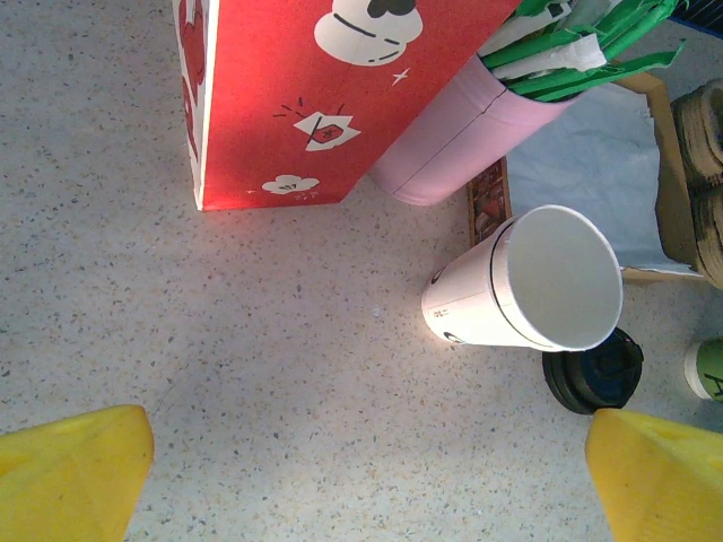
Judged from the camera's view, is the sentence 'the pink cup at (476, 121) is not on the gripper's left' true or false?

true

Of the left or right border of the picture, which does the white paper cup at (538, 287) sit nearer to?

right

